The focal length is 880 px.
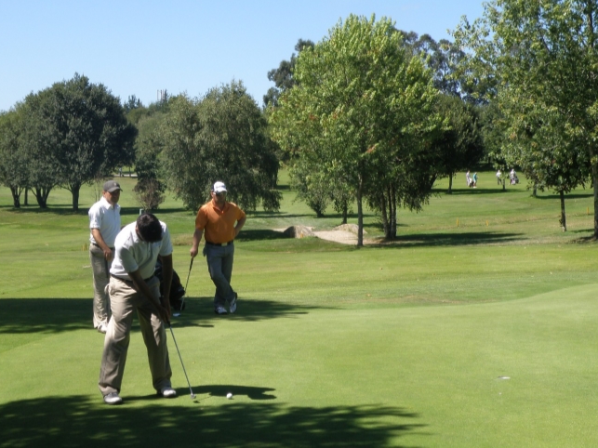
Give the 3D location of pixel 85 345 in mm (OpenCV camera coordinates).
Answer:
(-2793, 1585, 11495)

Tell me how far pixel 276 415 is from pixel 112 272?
217cm

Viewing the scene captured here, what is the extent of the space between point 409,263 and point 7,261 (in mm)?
16403

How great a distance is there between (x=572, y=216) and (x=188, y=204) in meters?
27.0

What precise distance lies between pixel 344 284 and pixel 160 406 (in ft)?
58.7

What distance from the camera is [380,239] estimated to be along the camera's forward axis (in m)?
54.0

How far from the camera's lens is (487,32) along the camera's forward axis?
42560 millimetres

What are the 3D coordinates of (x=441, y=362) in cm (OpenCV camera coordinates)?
(160, 155, 989)

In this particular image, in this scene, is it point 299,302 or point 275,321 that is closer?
point 275,321

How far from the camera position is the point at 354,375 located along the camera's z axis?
9.26 meters

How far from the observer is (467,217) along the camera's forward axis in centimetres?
6752

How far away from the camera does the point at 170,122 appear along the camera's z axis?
61.2 metres

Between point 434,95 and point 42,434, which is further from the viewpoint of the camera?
point 434,95

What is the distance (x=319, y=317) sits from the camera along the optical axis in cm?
1441

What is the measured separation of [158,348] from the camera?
863 cm

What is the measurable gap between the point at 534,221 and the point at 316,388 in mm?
54927

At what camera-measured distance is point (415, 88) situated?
46196mm

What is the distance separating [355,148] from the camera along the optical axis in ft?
150

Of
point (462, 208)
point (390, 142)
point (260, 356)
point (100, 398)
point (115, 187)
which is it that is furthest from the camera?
point (462, 208)

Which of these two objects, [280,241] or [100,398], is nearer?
[100,398]

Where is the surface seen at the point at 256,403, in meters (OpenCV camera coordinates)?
(-0.39, 1.66, 8.11)

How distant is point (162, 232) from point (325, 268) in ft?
80.0

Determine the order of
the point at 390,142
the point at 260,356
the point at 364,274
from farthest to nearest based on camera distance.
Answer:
the point at 390,142
the point at 364,274
the point at 260,356
